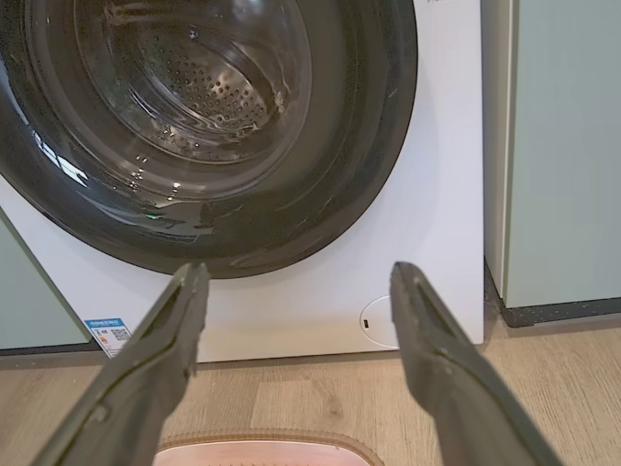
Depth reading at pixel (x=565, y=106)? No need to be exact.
~46 cm

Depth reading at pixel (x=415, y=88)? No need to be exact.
~41 cm

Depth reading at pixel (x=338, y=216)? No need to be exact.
~50 cm

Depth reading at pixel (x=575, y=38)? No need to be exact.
~42 cm

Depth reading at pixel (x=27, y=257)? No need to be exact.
~65 cm

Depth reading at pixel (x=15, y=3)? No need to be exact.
~42 cm

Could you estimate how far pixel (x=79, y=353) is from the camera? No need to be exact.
~89 cm

